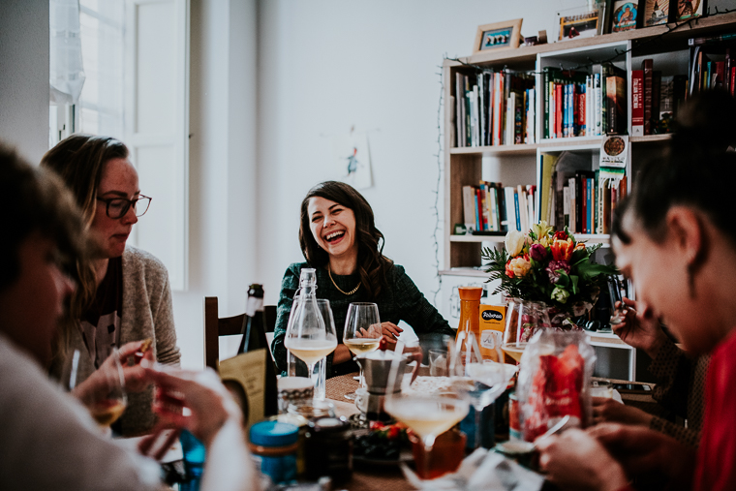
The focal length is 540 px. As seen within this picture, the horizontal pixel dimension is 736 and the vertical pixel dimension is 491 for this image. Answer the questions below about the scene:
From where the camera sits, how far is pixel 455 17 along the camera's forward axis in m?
3.23

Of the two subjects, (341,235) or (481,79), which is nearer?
(341,235)

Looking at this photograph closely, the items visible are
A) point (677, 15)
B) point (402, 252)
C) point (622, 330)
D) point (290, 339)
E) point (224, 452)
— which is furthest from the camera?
point (402, 252)

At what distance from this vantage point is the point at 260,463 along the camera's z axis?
81 centimetres

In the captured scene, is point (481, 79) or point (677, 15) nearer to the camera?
point (677, 15)

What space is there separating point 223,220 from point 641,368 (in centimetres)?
260

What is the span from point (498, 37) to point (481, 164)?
701 millimetres

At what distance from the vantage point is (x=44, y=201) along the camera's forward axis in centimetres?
61

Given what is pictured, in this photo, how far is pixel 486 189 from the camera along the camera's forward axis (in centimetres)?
296

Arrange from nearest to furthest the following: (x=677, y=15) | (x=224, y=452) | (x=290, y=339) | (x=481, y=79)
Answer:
(x=224, y=452)
(x=290, y=339)
(x=677, y=15)
(x=481, y=79)

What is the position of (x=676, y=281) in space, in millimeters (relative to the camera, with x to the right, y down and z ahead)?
(463, 54, 811)

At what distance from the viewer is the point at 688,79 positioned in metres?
2.47

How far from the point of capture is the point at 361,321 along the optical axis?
4.51 ft

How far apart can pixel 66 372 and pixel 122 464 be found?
29 cm

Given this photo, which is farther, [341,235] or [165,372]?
[341,235]

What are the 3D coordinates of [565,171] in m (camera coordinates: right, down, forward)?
(1.01, -0.38, 2.77)

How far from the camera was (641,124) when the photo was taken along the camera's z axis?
99.6 inches

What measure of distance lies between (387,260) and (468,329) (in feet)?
2.84

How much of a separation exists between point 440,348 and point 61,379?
2.14ft

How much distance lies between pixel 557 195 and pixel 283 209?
189 cm

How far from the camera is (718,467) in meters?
0.69

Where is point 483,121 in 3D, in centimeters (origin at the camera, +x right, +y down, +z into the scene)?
(62, -67, 290)

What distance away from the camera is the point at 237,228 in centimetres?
367
